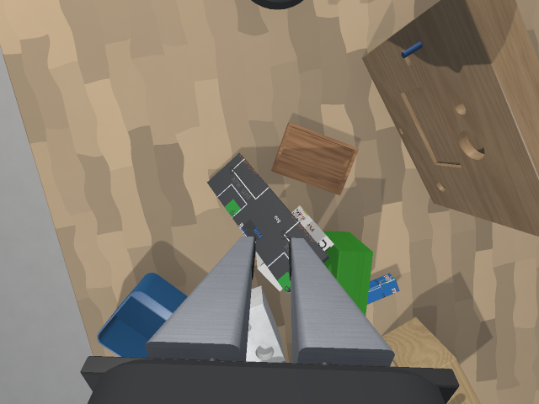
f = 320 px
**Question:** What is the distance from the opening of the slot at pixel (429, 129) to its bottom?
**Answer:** Around 4 millimetres.

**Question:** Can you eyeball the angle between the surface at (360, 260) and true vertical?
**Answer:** Around 90 deg.

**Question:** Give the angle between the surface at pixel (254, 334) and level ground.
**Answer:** Around 1 deg.

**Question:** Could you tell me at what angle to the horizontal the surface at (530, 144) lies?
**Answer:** Around 1 deg.

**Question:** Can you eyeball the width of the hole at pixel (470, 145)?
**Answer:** Around 26 millimetres.

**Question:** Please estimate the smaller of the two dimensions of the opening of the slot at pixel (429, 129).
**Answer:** Around 40 millimetres.

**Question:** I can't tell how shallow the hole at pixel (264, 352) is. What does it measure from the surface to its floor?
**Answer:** Around 9 millimetres.

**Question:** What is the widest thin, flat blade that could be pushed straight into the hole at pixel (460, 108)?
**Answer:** Around 11 millimetres.

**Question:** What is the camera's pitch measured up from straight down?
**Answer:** Around 11 deg.

